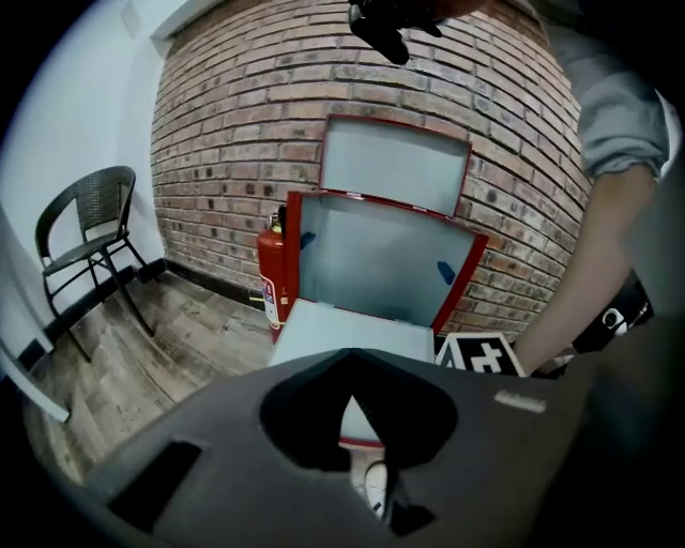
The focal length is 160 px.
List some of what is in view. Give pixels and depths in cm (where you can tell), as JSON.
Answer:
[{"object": "fire extinguisher", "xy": [270, 272], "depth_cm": 37.7}, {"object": "chair", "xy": [86, 231]}, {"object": "wall", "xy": [236, 128]}]

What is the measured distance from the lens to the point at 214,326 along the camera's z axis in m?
0.534

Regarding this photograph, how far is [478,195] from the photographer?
13.19 inches

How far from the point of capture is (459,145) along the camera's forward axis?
28.4 cm

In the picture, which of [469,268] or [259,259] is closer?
[469,268]

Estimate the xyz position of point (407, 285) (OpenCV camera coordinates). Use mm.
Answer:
(188, 39, 467)

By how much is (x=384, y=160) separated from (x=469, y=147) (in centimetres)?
21.6

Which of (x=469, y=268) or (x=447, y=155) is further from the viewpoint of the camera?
(x=447, y=155)

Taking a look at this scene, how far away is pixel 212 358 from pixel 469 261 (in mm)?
768

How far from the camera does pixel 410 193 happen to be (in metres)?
0.371

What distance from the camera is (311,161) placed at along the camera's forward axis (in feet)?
1.239

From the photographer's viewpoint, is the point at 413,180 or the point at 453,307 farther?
the point at 413,180

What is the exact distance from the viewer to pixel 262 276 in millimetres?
393

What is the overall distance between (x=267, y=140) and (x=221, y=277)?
0.616 meters

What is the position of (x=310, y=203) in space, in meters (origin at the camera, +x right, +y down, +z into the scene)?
(-0.074, -0.149, 0.331)

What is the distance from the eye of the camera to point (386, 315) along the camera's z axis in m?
0.536

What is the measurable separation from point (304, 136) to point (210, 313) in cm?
76.7

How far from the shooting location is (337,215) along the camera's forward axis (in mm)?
416
